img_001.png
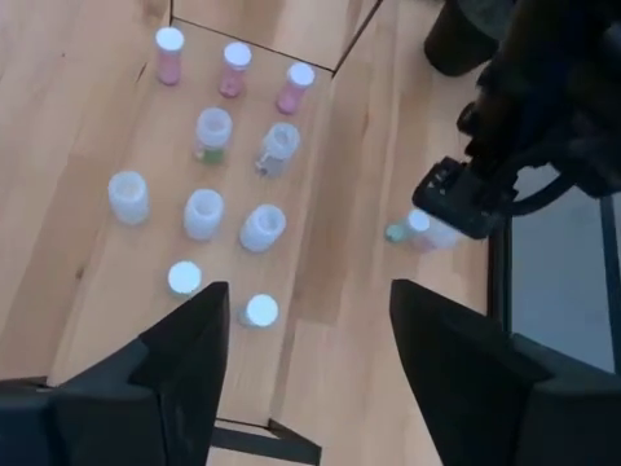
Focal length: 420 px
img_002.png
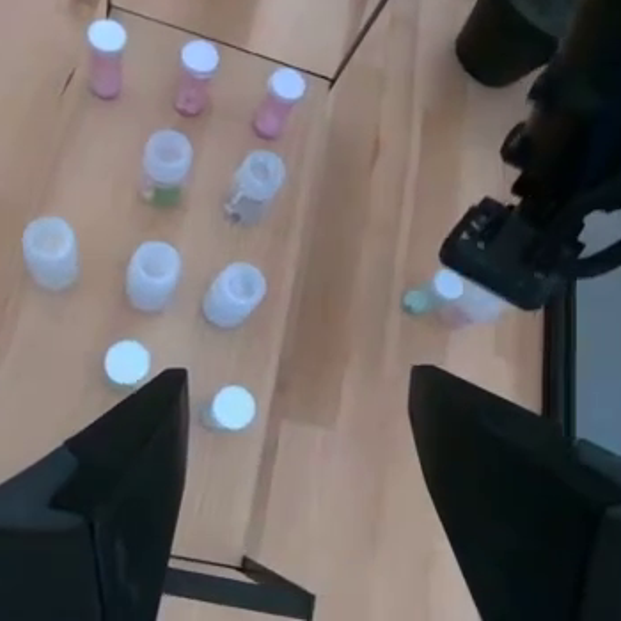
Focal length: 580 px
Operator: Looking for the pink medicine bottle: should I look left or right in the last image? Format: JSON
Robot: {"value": "left"}
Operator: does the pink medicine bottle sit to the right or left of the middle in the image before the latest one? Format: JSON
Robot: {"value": "left"}
